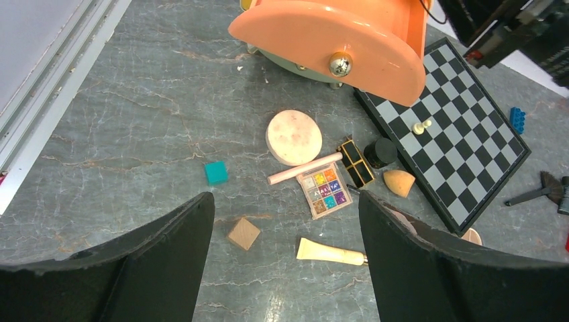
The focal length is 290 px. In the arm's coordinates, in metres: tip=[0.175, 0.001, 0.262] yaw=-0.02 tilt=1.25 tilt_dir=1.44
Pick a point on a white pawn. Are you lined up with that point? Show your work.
White pawn: pixel (419, 127)
Going straight down, the gripper lands at: (223, 240)
Gap right in the picture ≈ 0.327 m
Gap up in the picture ≈ 0.201 m
Picture right, in the arm's axes = (cos(yaw), sin(yaw)) = (cos(-0.02), sin(-0.02)) = (1.000, -0.020)
Picture up, in the arm's axes = (-sin(yaw), cos(yaw)) = (0.020, 1.000)
Move = gap right × picture right + gap up × picture up = 0.327 × (1.000, -0.020) + 0.201 × (0.020, 1.000) = (0.331, 0.194) m
Target = tip + move = (0.175, 0.001) + (0.331, 0.194) = (0.506, 0.195) m
Distance to move = √(0.331² + 0.194²) = 0.384 m
Lined up (within 0.02 m)? 0.384 ≥ 0.02, so no
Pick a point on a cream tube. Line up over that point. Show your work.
Cream tube: pixel (313, 251)
Going straight down, the gripper lands at: (223, 240)
Gap right in the picture ≈ 0.121 m
Gap up in the picture ≈ -0.013 m
Picture right, in the arm's axes = (cos(yaw), sin(yaw)) = (cos(-0.02), sin(-0.02)) = (1.000, -0.020)
Picture up, in the arm's axes = (-sin(yaw), cos(yaw)) = (0.020, 1.000)
Move = gap right × picture right + gap up × picture up = 0.121 × (1.000, -0.020) + (-0.013) × (0.020, 1.000) = (0.121, -0.015) m
Target = tip + move = (0.175, 0.001) + (0.121, -0.015) = (0.296, -0.014) m
Distance to move = √(0.121² + (-0.015)²) = 0.122 m
Lined up before the move (within 0.02 m)? 0.122 ≥ 0.02, so no
